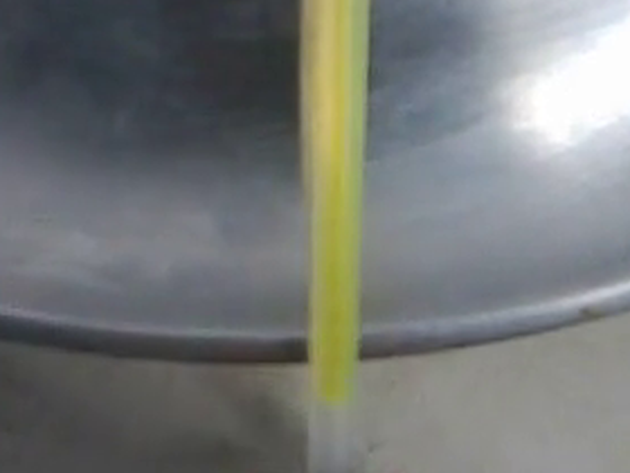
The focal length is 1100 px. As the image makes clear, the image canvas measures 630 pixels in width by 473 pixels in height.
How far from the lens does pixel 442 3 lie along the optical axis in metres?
0.119

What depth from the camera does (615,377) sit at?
135 mm

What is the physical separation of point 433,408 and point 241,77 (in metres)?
0.047

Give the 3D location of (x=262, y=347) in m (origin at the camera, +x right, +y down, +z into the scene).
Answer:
(-0.006, 0.012, 0.116)

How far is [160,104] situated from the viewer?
118 mm

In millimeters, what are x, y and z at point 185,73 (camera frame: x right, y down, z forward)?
(-14, -17, 117)

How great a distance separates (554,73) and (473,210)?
0.017m

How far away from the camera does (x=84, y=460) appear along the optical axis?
0.437 ft

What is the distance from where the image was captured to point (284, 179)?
0.392 ft

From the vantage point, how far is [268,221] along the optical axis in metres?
0.119

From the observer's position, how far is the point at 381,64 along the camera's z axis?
0.120m

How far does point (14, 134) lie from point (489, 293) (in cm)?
5.2

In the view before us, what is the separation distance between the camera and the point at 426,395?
13.4 cm

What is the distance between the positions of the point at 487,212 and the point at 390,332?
17mm

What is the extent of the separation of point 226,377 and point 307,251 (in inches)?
0.86

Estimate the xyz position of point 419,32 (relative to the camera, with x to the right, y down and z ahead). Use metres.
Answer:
(0.011, -0.022, 0.119)

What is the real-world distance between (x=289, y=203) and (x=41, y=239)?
2.6cm

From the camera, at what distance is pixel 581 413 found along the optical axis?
0.447 feet
